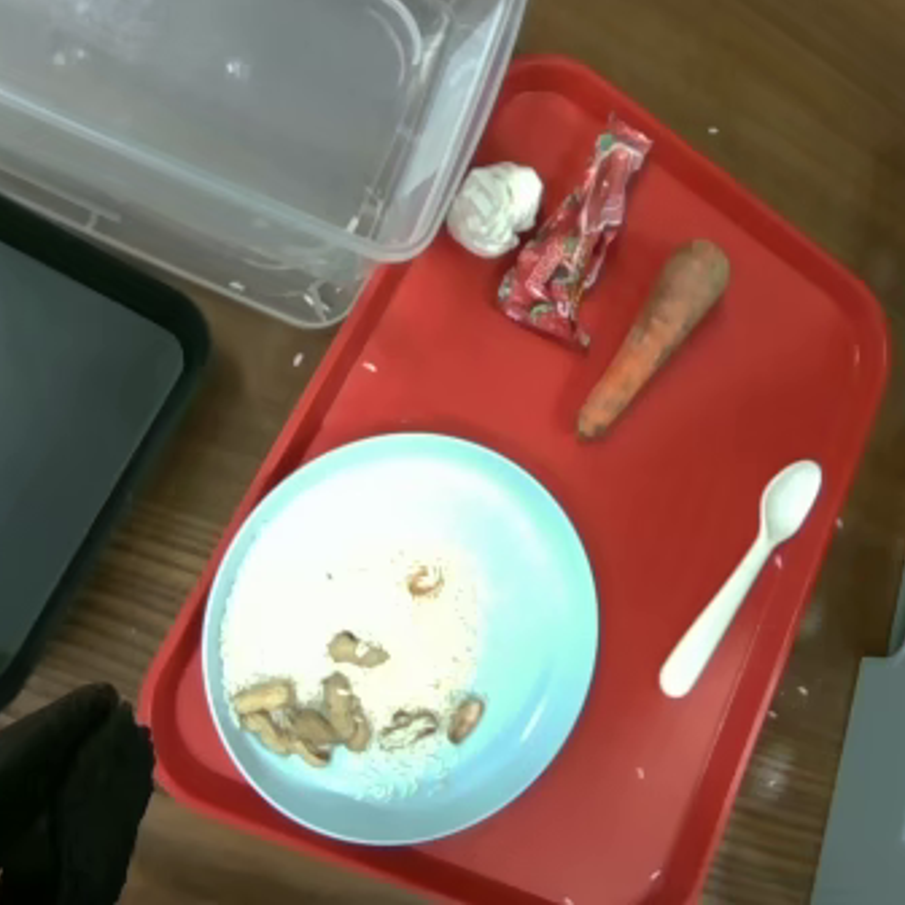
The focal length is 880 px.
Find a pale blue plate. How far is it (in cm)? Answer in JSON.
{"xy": [410, 478], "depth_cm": 41.5}
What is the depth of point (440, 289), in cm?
44.1
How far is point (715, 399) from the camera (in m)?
0.505
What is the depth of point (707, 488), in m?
0.497
